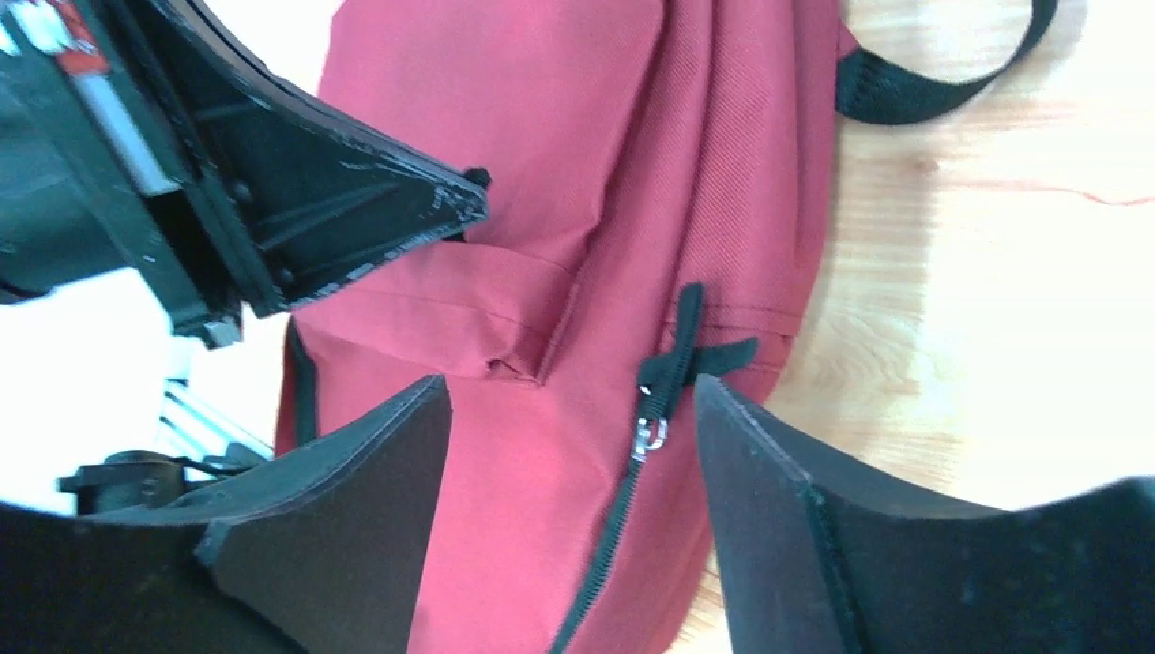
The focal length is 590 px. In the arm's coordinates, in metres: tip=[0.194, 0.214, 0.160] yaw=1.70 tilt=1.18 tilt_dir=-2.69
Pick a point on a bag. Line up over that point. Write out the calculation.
Bag: pixel (639, 112)
Spot straight below the gripper: (646, 403)
Gap right in the picture ≈ -0.003 m
Gap up in the picture ≈ 0.105 m
Picture right, in the arm's axes = (cos(yaw), sin(yaw)) = (cos(1.70), sin(1.70)) = (-0.129, 0.992)
Picture up, in the arm's axes = (-sin(yaw), cos(yaw)) = (-0.992, -0.129)
Move = gap right × picture right + gap up × picture up = -0.003 × (-0.129, 0.992) + 0.105 × (-0.992, -0.129) = (-0.104, -0.017) m
Goal = tip + move = (0.194, 0.214) + (-0.104, -0.017) = (0.090, 0.197) m
Length of the move = √((-0.104)² + (-0.017)²) = 0.105 m
Lined up before moving (within 0.02 m)? 0.105 ≥ 0.02, so no
